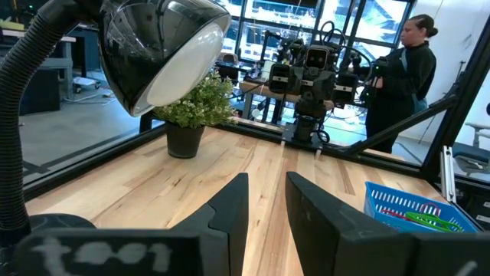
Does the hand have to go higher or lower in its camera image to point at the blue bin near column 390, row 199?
down
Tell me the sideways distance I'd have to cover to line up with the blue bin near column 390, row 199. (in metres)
right 0.258
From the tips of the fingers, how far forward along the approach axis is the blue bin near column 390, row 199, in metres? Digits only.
0.299
